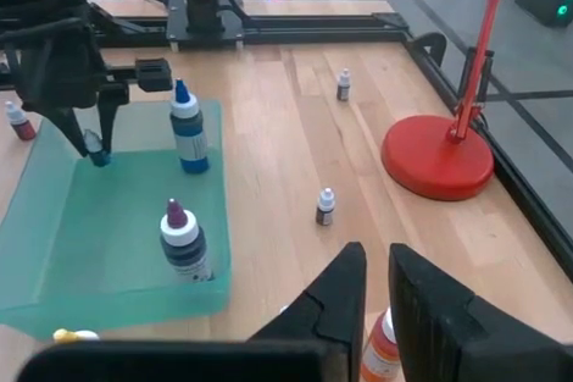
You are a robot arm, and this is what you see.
Operator: If you ran np.fliplr on the photo, which side would the orange bottle at x=380, y=361 appear on, left or right?
a. left
b. right
Robot: a. left
Operator: In pixel coordinates, is x of the bigger blue bottle at x=185, y=110 minus x of the orange bottle at x=380, y=361 positive or negative?
a. positive
b. negative
Robot: b. negative
Operator: Suppose a haze effect is added that grows stronger toward the top of the picture; which of the orange bottle at x=380, y=361 or the bigger blue bottle at x=185, y=110 looks hazier?
a. the bigger blue bottle
b. the orange bottle
Robot: a. the bigger blue bottle
Operator: For someone looking through this camera's viewfinder, is the bigger blue bottle at x=185, y=110 on their right or left?
a. left
b. right
Robot: a. left
